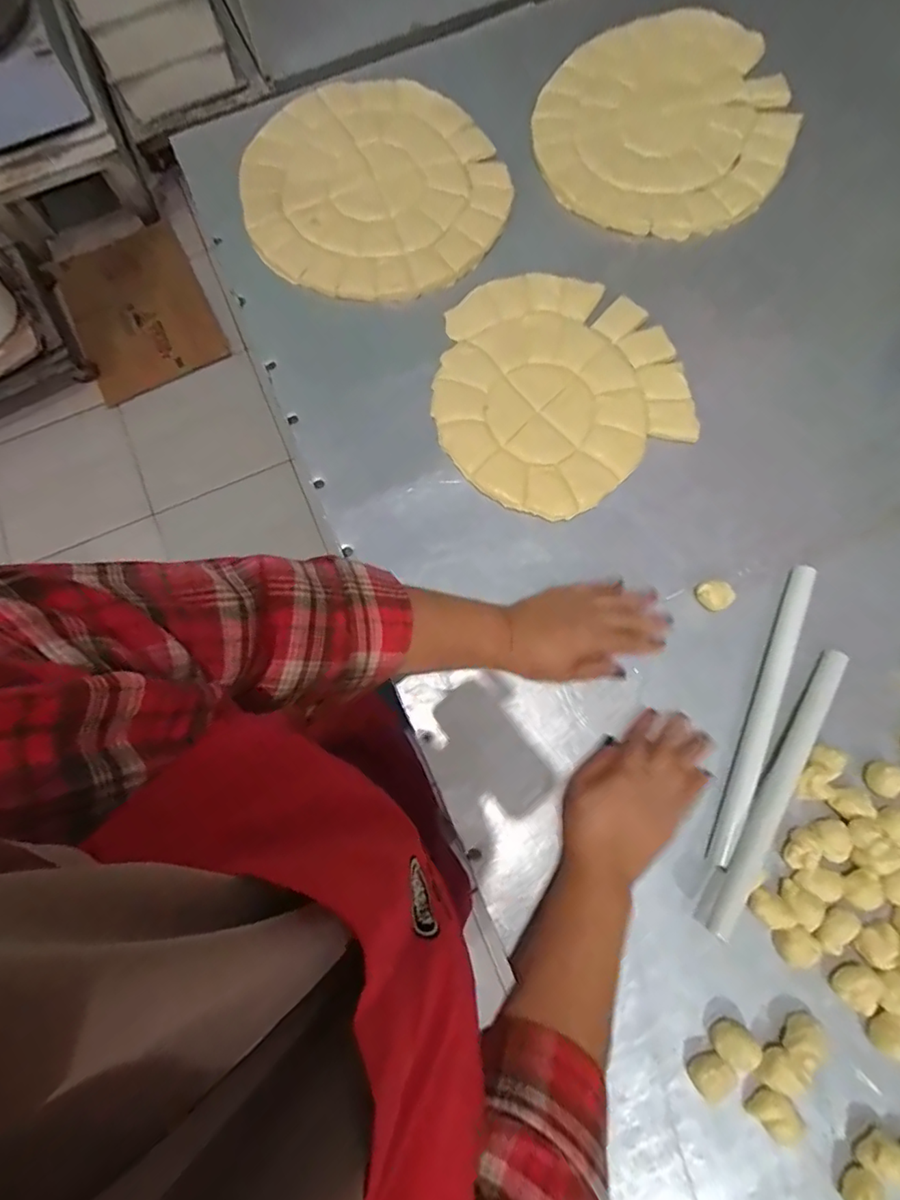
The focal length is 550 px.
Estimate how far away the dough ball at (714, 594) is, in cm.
51.7
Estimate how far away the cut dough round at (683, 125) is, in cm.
66.3
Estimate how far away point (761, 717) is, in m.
0.480
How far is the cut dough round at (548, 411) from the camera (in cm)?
58.1
